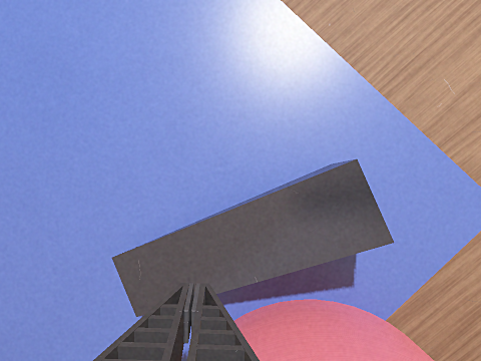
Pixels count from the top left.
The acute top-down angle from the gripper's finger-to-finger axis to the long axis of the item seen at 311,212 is 25 degrees.
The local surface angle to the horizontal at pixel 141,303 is 21 degrees.
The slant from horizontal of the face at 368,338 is 88 degrees.
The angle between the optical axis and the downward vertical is 2 degrees.
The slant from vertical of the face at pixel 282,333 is 2 degrees.
